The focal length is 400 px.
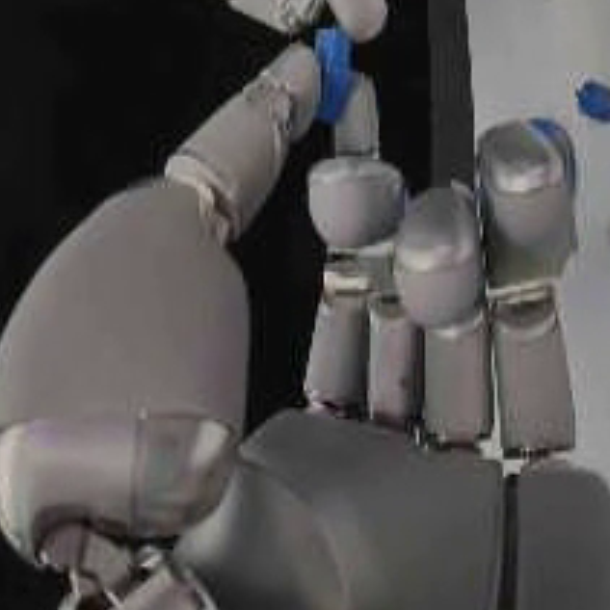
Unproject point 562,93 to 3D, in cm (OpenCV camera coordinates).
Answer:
(14.8, -8.7, 17.7)

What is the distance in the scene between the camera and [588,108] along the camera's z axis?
0.141 m

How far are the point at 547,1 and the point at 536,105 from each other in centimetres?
5.4

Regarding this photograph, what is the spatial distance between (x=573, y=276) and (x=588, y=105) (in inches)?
2.70

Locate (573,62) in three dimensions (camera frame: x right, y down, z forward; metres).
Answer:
(0.149, -0.096, 0.163)

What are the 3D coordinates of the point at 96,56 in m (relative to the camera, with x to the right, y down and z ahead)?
(-0.310, -0.278, 0.467)

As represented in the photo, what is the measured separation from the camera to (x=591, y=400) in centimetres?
15.5

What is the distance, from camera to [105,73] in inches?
18.41

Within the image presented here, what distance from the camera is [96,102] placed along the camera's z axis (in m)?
0.475

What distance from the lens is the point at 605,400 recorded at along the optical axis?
146 millimetres

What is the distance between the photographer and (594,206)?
0.156 meters

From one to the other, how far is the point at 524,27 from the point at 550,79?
4.9cm

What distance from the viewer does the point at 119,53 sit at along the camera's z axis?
1.536 ft

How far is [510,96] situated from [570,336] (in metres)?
0.146

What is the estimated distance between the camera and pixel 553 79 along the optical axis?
0.184 m

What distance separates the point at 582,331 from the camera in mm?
164
